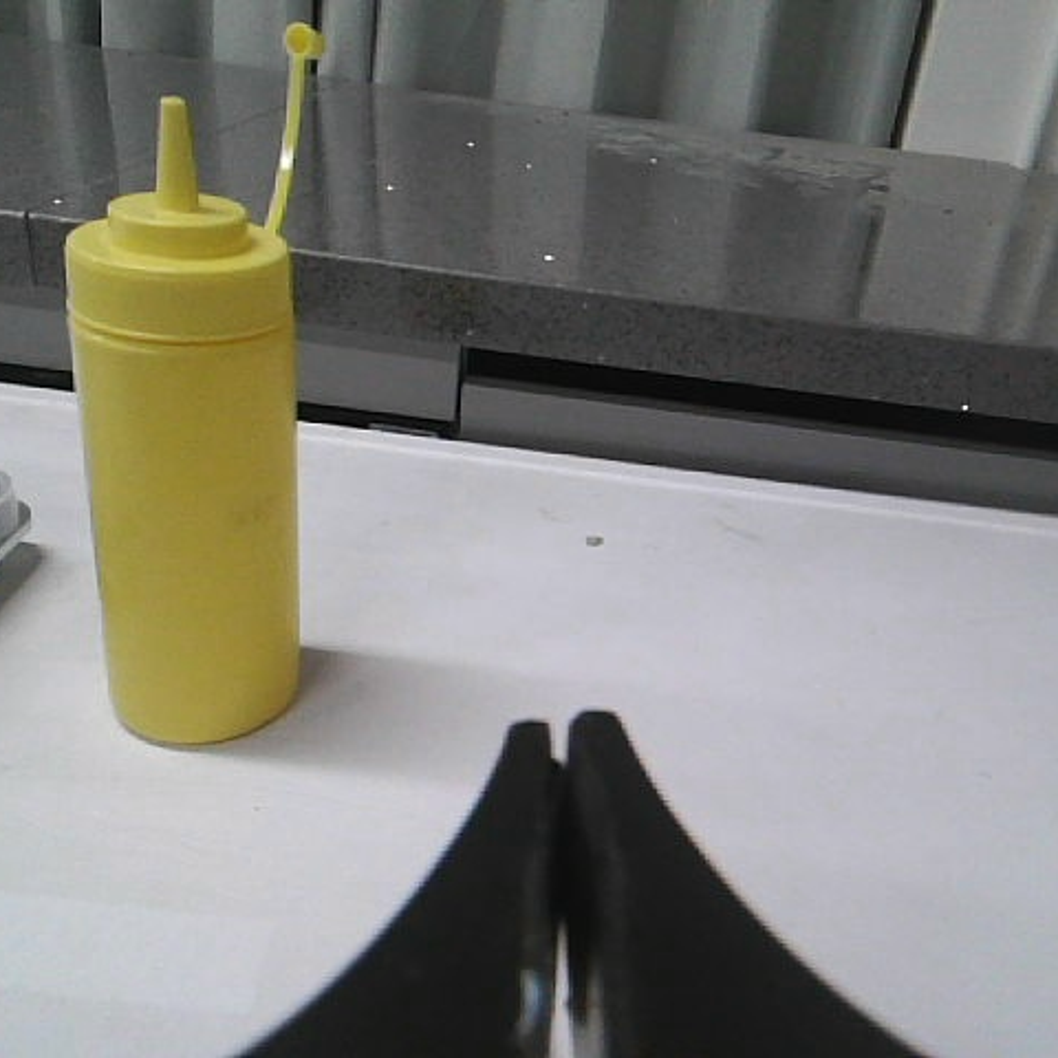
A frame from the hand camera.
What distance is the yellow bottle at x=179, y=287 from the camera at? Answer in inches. It's roughly 11.4in from the lens.
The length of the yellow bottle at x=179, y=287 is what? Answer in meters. That's around 0.199m.
